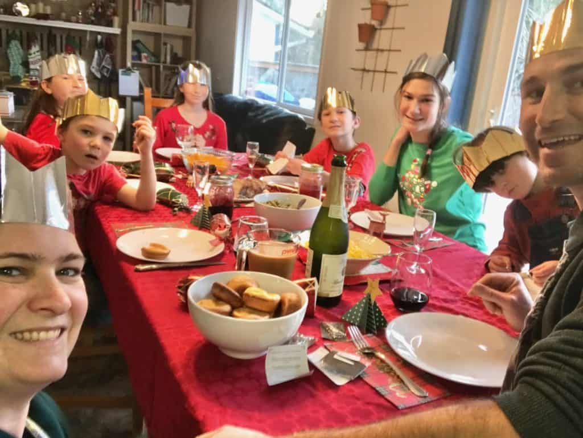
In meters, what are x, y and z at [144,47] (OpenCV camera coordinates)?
(-1.95, -2.27, 6.38)

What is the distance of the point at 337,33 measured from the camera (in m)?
3.93

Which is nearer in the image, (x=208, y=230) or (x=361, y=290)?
(x=361, y=290)

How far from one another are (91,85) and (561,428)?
6808mm

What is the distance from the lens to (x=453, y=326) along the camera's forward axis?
102 centimetres

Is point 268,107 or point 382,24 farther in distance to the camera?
point 268,107

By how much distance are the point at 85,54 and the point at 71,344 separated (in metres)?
6.43

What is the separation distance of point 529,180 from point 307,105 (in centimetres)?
345

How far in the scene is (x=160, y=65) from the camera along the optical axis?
255 inches

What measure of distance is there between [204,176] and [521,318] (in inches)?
46.0

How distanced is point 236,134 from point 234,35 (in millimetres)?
1746

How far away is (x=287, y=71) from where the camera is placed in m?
5.01

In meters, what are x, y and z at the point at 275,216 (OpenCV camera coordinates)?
(-0.05, -0.01, 1.50)

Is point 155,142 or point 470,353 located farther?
point 155,142

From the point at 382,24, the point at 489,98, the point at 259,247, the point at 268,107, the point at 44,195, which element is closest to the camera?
the point at 44,195

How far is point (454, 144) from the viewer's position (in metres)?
2.25

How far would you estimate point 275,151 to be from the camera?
3936 mm

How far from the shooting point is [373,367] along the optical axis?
88 centimetres

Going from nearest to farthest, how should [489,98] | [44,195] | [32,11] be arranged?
[44,195] → [489,98] → [32,11]

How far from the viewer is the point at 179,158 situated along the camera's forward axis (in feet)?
8.23

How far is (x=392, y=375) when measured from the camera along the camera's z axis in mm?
855

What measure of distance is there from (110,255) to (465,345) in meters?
0.97

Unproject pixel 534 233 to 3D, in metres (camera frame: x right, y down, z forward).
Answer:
(0.77, 0.05, 1.51)
